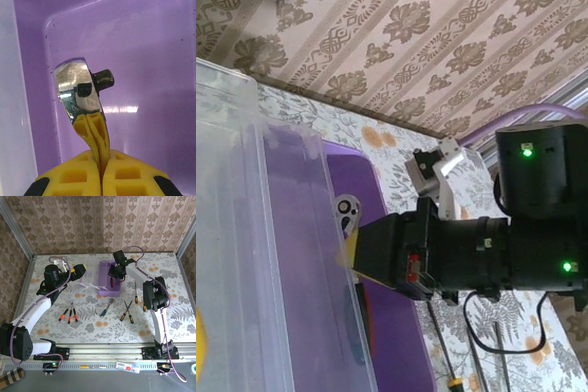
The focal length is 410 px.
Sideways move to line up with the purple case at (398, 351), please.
left: 0.5 centimeters
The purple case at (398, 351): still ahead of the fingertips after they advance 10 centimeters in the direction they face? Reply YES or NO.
YES
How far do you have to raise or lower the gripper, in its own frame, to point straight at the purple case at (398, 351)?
down: 23.3 centimeters
